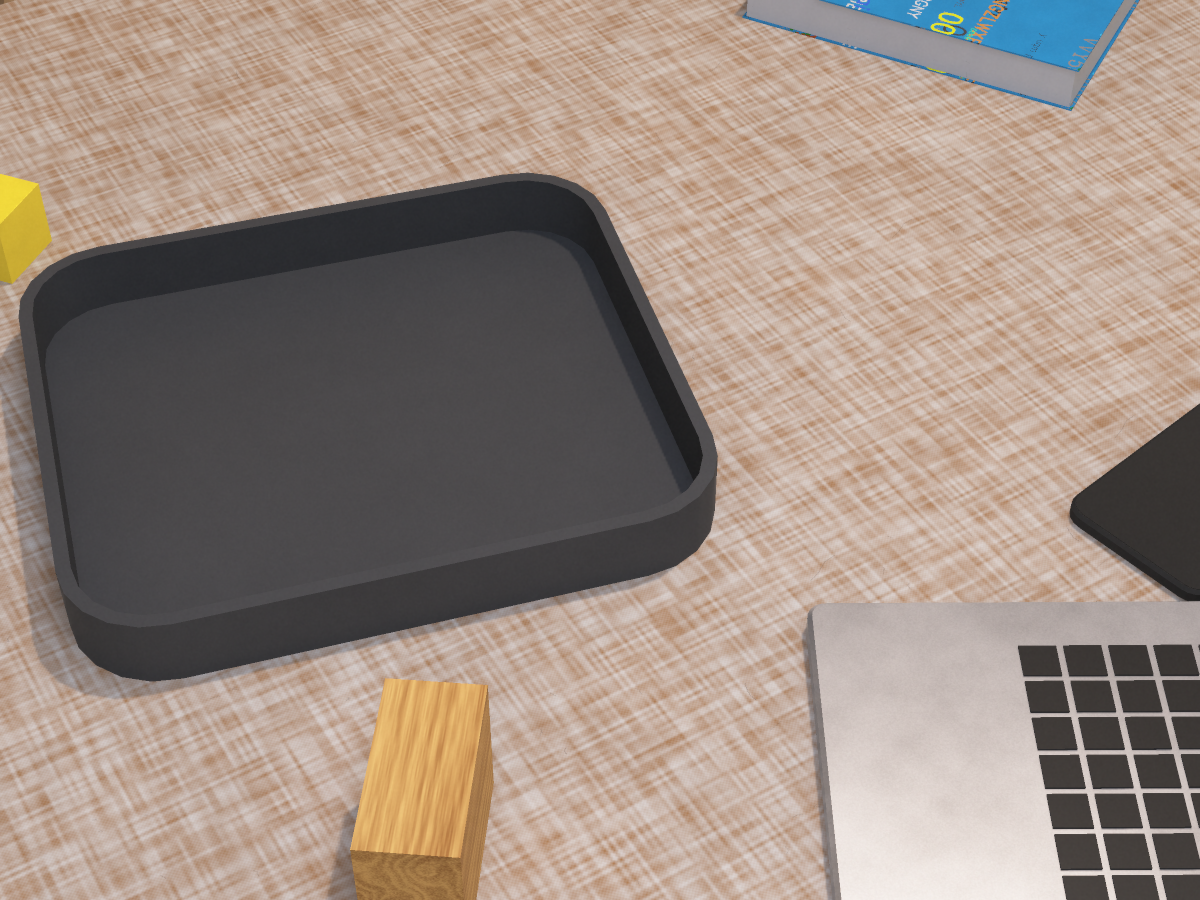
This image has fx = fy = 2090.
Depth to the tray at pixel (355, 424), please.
Looks like 988 mm.
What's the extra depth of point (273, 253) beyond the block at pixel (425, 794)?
About 294 mm further away.
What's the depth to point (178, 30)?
That's 1230 mm.
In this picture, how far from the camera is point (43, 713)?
I'd estimate 869 mm.
